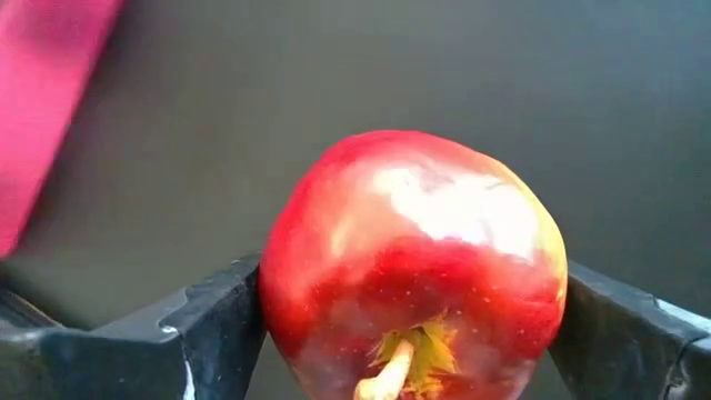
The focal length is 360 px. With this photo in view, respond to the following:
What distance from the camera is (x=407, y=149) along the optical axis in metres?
0.078

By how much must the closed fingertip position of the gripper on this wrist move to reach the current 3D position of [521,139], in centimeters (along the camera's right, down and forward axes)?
(9.3, -6.0, 11.7)

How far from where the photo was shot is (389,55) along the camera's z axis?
226mm

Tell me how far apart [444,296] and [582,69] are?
0.218 metres

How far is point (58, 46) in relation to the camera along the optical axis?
0.709ft

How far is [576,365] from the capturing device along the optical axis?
0.260 feet

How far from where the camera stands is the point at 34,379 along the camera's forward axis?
0.038 metres

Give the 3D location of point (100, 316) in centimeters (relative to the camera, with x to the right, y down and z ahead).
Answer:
(-19.1, 8.3, 26.4)

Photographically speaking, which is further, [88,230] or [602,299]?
[88,230]

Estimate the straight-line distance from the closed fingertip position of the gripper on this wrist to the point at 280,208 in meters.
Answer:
0.149

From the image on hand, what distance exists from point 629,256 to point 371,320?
0.236 metres

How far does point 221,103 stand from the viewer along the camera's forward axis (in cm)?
23.7

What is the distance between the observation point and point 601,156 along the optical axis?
0.737 ft

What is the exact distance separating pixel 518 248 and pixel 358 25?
0.654 ft

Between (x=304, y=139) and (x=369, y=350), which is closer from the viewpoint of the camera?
(x=369, y=350)

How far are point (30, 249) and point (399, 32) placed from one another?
0.302 meters

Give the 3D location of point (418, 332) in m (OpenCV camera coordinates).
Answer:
(0.012, 0.027, 0.075)

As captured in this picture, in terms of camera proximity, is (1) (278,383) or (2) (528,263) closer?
(2) (528,263)

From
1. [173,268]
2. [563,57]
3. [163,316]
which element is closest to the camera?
[163,316]

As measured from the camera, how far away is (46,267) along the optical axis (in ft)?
0.856

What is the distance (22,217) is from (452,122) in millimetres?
306

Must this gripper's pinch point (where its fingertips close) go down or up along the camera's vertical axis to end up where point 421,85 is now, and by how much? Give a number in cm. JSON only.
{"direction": "up", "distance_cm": 9.4}

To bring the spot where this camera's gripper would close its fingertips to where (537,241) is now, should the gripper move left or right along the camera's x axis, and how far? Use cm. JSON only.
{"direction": "right", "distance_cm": 2.5}

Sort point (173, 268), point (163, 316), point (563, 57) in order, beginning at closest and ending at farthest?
1. point (163, 316)
2. point (563, 57)
3. point (173, 268)

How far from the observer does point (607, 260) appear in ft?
0.765

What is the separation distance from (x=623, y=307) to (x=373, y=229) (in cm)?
5.0

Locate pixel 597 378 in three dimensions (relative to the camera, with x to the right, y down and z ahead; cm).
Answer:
(4.8, 3.6, 7.2)
